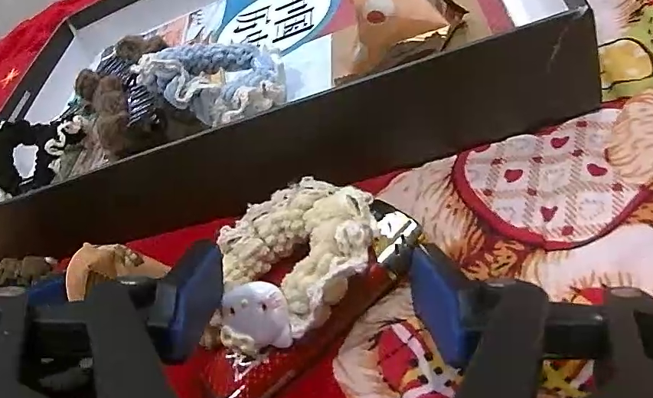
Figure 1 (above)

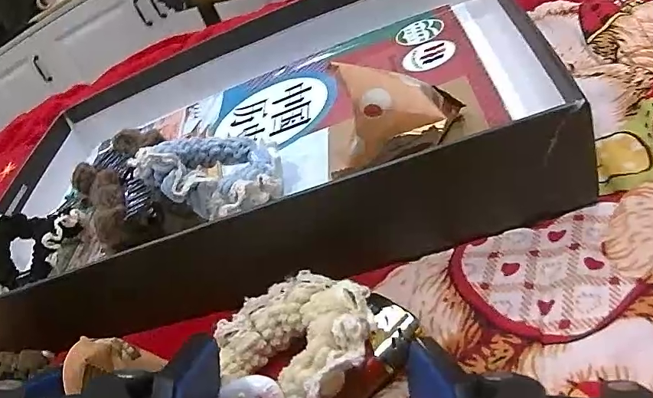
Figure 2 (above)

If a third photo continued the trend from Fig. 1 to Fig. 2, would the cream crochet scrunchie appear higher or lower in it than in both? Lower
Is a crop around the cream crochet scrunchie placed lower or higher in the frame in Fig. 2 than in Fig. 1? Lower
